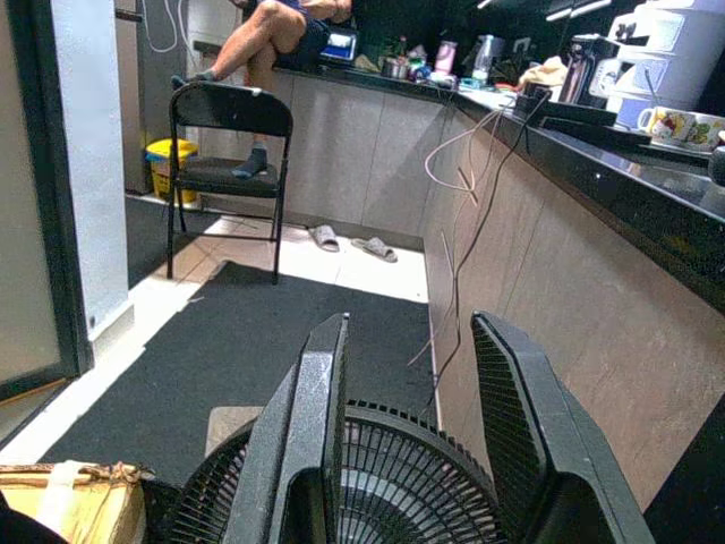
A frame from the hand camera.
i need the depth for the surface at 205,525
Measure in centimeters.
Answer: 42.0 cm
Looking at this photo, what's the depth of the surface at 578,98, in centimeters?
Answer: 141.5 cm
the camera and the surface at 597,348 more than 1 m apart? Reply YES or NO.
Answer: NO
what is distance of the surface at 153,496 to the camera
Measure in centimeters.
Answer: 52.3 cm
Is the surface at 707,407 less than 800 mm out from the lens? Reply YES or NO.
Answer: YES
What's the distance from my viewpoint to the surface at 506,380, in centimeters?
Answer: 8.4 cm
